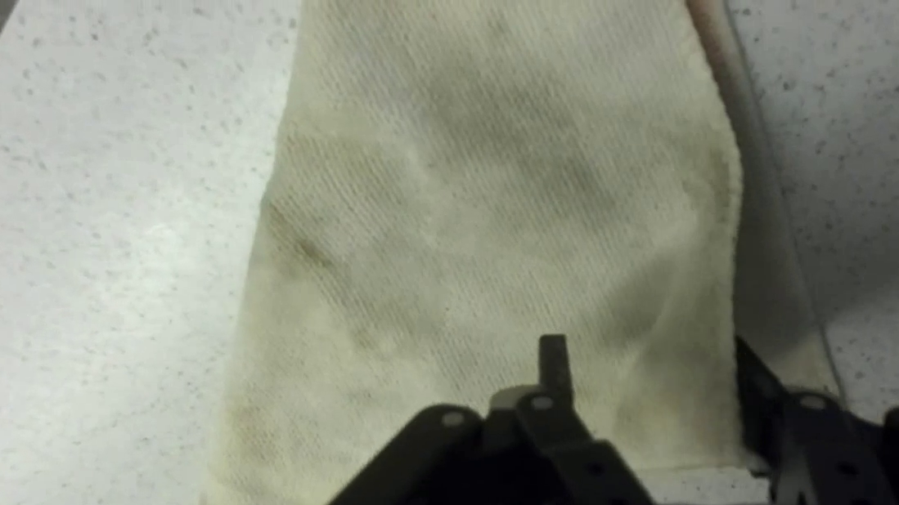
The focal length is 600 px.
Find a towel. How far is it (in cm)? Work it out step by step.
Pixel: (503, 198)
Endpoints: (244, 294), (731, 294)
Span in pixels = 731 - 244 = 487 px
Physical span ~ 15.9 cm
Distance from the camera = focal length * physical span / span in pixels = 600 * 15.9 / 487 = 19.6 cm
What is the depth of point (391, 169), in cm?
18.3
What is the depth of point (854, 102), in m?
0.17
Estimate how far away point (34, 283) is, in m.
0.22
